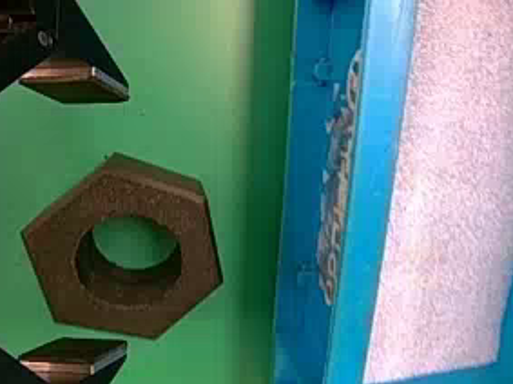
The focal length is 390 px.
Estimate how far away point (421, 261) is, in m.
0.300
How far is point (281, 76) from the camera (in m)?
0.243
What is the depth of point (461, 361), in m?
0.347
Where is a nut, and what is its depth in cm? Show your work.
Position in the image: (106, 296)
Opposite edges: (52, 313), (202, 192)
Size in pixels = √((202 - 52)² + (313 - 192)²) = 193 px
Actual size ≈ 9.5 cm
Depth = focal length · actual size / size in pixels = 390 · 9.5 / 193 = 19.2 cm
